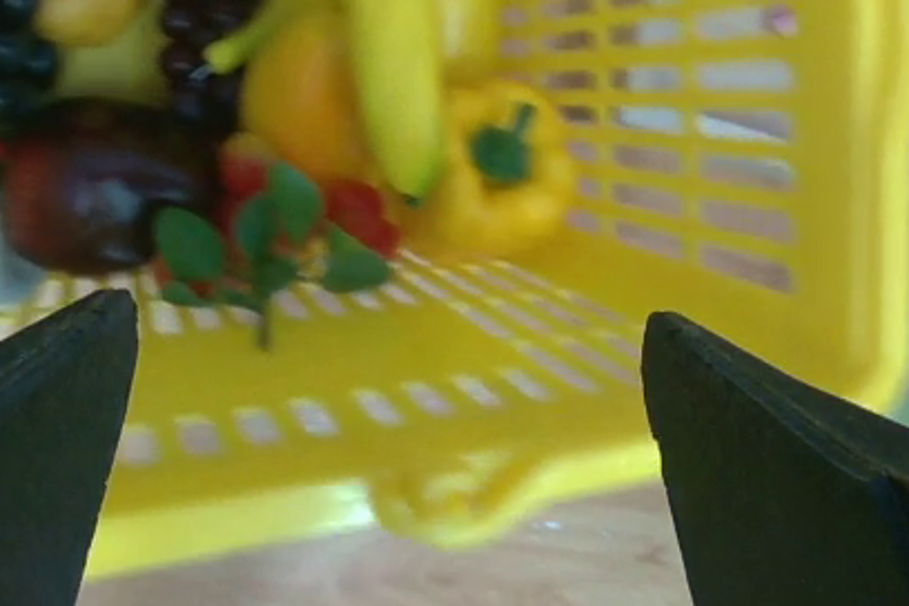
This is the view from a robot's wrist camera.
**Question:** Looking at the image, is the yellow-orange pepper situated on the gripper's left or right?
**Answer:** right

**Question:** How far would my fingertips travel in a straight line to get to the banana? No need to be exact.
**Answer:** ~0.20 m

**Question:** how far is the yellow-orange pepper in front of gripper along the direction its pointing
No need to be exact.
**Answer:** ~0.16 m

